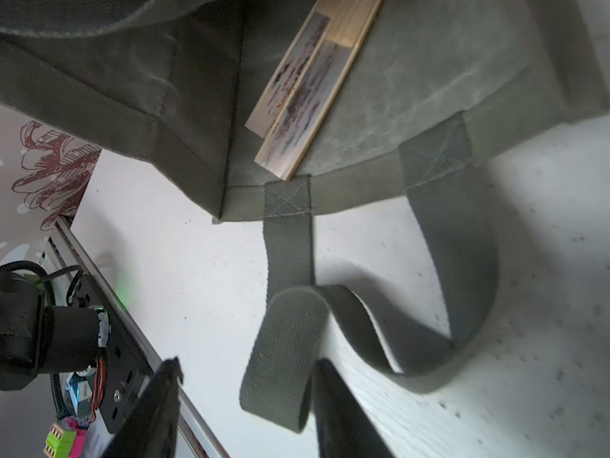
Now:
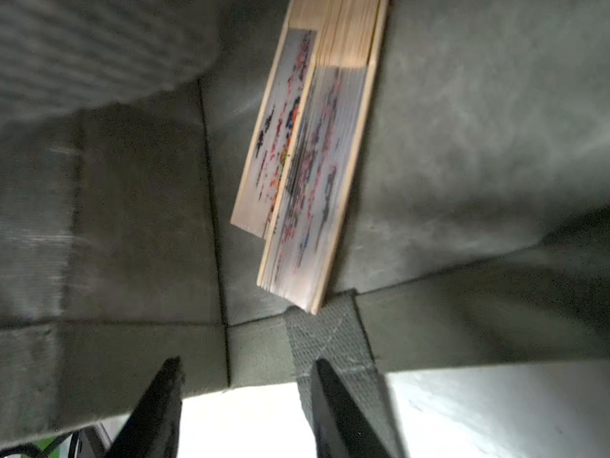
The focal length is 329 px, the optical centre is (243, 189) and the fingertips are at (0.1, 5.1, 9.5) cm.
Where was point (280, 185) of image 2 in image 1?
[284, 106]
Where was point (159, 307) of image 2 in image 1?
[198, 146]
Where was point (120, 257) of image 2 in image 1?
[186, 108]
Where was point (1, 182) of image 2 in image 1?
[138, 39]
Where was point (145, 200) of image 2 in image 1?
[199, 89]
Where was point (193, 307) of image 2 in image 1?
[213, 160]
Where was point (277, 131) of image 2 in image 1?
[290, 74]
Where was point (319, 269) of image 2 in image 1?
[293, 157]
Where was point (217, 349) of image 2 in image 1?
[218, 194]
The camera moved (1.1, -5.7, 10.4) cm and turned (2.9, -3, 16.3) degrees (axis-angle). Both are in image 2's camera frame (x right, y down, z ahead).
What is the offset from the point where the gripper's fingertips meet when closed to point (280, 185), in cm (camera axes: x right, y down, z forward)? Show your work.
Same point in image 1: (284, 106)
Lens distortion: small, but non-square pixels can throw off triangulation
Depth ≈ 17.5 cm
Right of the camera = (x - centre x) × depth / focal length = (280 - 243) × 17.5 / 329 = 2.0 cm
Down from the camera = (y - centre y) × depth / focal length = (185 - 189) × 17.5 / 329 = -0.2 cm
From the fingertips = (right, down, depth) - fingertips = (2.0, -0.2, 17.5) - (0.1, 5.1, 9.5) = (1.9, -5.3, 8.0) cm
If I closed now, would that point be between the fingertips? no
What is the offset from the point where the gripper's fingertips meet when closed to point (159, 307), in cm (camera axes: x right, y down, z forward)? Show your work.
Same point in image 1: (198, 146)
Lens distortion: small, but non-square pixels can throw off triangulation
Depth ≈ 15.3 cm
Right of the camera ≈ -3.9 cm
Down from the camera ≈ 5.2 cm
From the fingertips = (right, down, depth) - fingertips = (-3.9, 5.2, 15.3) - (0.1, 5.1, 9.5) = (-4.0, 0.1, 5.8) cm
If I closed now, would that point be between the fingertips? no
